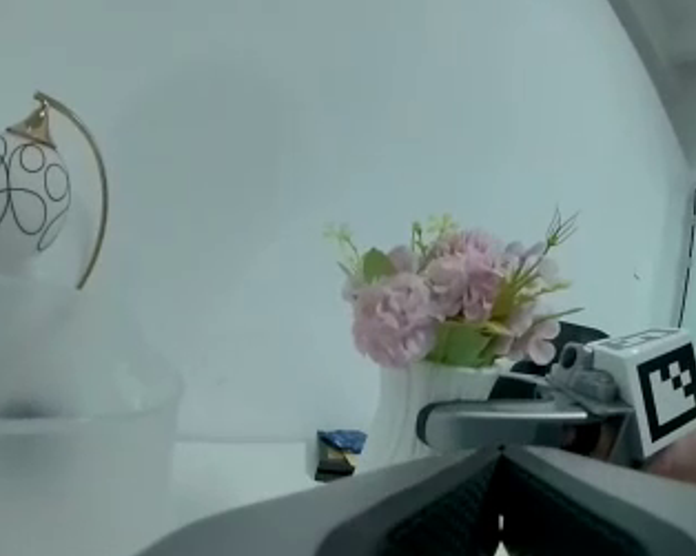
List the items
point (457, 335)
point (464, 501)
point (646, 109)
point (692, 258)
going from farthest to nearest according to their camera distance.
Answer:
point (692, 258) > point (646, 109) > point (457, 335) > point (464, 501)

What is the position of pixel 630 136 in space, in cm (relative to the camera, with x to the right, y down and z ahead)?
(116.9, -66.4, 103.4)

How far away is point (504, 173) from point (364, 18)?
1.557 ft

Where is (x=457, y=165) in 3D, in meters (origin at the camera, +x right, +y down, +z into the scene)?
(0.227, -0.254, 0.692)

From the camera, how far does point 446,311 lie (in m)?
0.156

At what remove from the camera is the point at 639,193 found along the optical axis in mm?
1108

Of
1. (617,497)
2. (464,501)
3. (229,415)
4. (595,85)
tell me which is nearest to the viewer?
(617,497)

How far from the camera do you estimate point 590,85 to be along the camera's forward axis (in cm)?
87.8

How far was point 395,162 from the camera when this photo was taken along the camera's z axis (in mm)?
635

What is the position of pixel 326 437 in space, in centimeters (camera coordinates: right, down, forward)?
(-5.0, 27.6, 58.3)

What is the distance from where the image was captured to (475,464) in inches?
3.40

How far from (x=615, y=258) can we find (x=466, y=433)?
1.334 m

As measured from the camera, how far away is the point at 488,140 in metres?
0.718

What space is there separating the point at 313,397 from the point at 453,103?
2.182ft

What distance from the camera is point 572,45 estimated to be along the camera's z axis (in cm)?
81.9

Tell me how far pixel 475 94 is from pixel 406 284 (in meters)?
0.728

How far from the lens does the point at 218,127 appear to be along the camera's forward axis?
0.516m

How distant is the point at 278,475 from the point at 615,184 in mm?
1418

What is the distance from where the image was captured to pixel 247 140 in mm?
535

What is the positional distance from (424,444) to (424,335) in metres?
0.069

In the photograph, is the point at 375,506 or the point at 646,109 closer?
the point at 375,506

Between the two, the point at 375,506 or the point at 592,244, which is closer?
the point at 375,506

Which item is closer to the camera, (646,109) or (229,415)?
(229,415)
